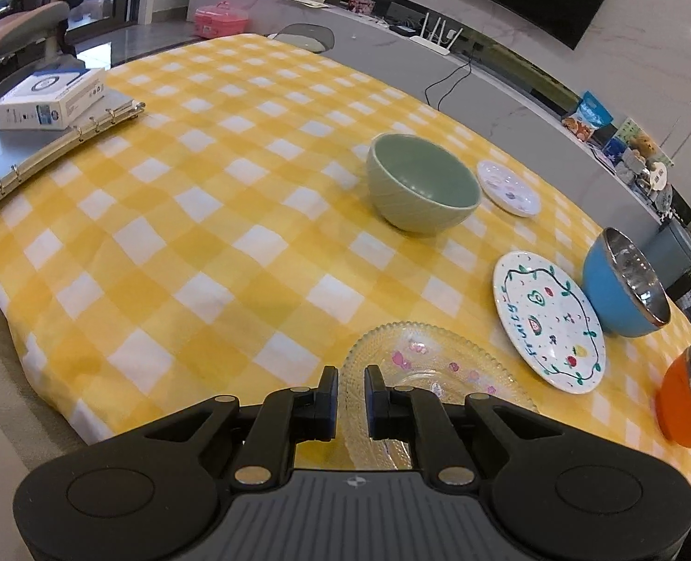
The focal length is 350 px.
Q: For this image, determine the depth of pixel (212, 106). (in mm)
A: 321 mm
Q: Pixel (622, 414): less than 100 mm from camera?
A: No
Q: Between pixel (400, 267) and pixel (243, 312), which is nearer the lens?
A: Pixel (243, 312)
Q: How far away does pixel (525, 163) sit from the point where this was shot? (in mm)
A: 1439 mm
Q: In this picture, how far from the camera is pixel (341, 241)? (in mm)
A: 255 mm
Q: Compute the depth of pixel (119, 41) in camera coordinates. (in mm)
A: 1378 mm
